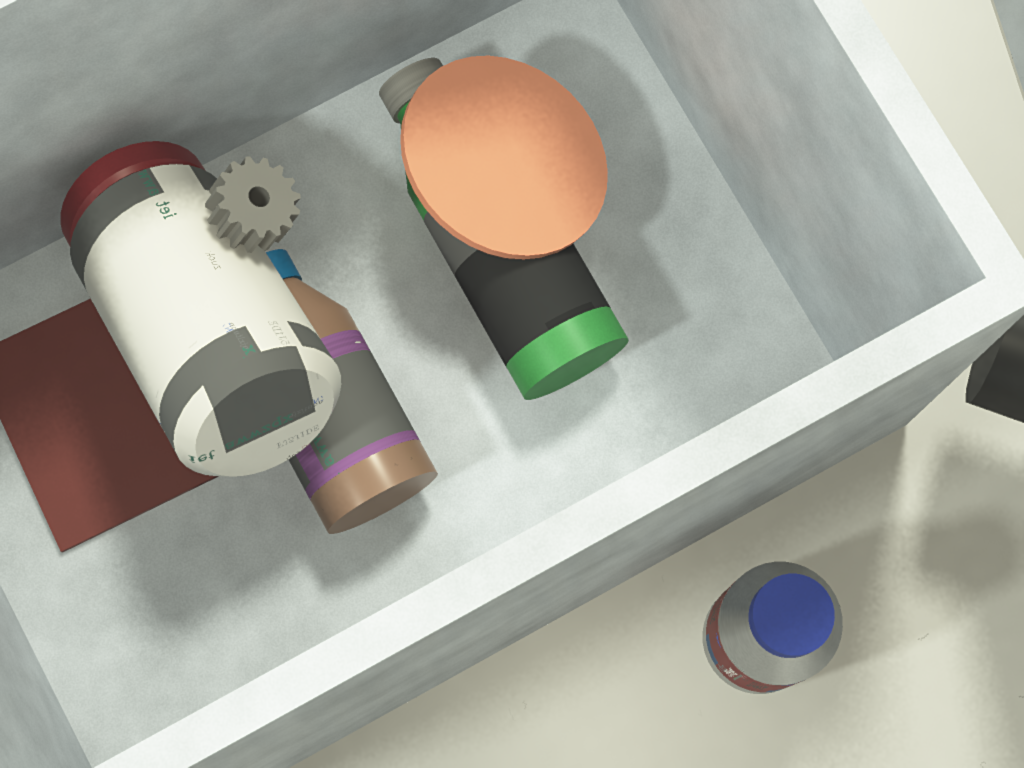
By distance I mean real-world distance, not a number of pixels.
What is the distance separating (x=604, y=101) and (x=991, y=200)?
174mm

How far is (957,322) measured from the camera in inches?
24.61

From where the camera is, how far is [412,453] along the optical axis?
79.3cm

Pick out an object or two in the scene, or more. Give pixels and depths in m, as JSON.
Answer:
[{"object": "gear", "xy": [252, 204], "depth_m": 0.743}, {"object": "coaster", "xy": [503, 157], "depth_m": 0.808}]

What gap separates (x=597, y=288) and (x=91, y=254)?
8.04 inches

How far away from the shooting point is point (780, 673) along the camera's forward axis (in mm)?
743

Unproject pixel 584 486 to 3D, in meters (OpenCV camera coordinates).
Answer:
(0.031, 0.043, 0.833)

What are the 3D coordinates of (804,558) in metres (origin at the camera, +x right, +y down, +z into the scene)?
(0.123, 0.073, 0.830)

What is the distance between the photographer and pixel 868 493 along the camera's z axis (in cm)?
83.6

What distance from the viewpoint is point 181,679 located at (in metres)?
0.815

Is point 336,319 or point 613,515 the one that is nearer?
point 613,515

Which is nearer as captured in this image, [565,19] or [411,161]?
[411,161]

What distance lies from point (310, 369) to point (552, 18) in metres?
0.235

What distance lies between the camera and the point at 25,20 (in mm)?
662

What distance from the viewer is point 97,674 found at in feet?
2.676

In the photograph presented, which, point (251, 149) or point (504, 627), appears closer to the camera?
point (504, 627)

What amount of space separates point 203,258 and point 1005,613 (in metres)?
0.362

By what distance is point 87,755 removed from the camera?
0.809 metres
